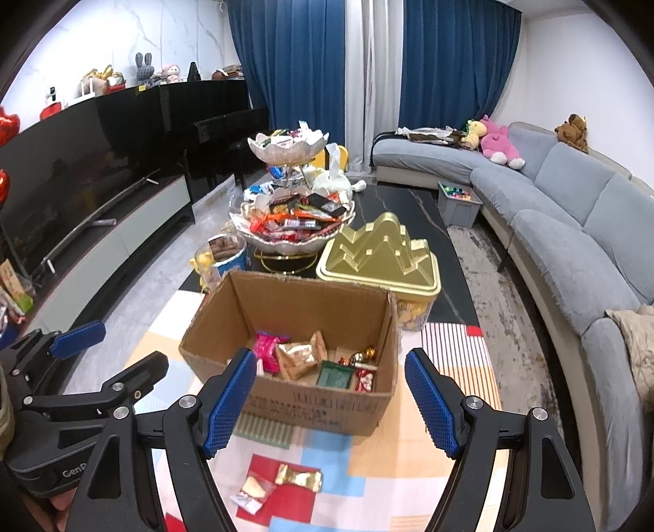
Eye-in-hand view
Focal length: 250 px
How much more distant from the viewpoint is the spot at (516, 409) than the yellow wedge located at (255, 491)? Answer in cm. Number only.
40
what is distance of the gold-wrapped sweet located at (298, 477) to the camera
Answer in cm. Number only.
26
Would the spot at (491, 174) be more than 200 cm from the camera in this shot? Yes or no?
no
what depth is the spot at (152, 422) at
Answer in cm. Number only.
6
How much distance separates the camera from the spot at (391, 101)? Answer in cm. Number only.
197
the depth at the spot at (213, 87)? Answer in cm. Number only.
155
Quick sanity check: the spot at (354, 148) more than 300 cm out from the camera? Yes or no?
no
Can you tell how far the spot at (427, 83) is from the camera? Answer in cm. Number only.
176
